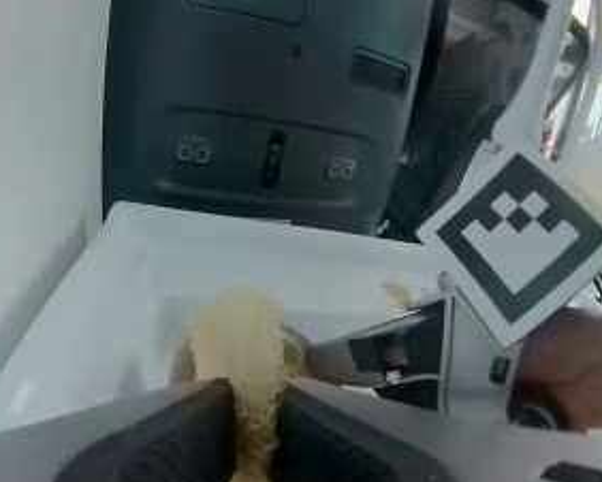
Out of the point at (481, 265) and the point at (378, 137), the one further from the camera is the point at (378, 137).
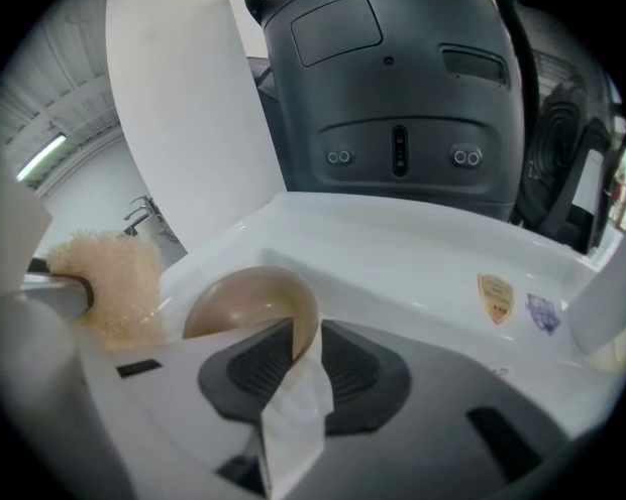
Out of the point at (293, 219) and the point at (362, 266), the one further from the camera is the point at (293, 219).
